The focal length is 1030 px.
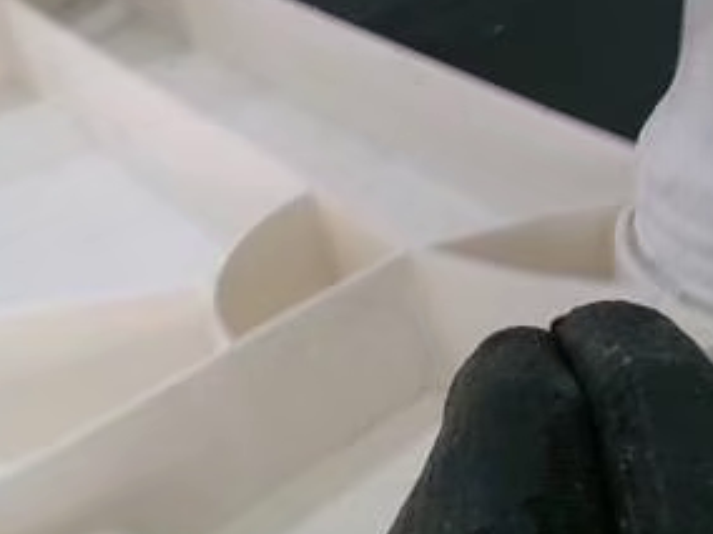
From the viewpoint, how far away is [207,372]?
5.48 inches

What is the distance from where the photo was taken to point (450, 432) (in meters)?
0.075

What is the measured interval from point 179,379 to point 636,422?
0.263 ft

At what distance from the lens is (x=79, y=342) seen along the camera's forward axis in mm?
158

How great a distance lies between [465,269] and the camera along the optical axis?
15.2cm

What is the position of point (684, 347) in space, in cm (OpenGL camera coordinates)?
(2.7, -0.7, -8.2)

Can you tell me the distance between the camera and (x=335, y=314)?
15.2 centimetres

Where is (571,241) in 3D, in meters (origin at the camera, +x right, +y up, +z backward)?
(0.033, 0.003, -0.155)

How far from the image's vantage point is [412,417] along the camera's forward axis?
158mm

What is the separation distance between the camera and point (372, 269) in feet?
0.501

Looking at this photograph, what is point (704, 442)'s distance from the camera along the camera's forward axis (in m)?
0.065

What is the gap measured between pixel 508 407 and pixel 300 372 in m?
0.078

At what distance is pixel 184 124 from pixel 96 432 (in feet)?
0.319

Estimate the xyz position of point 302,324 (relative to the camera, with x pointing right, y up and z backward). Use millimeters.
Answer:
(-7, -9, -150)

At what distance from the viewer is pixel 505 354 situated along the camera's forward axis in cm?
8.6
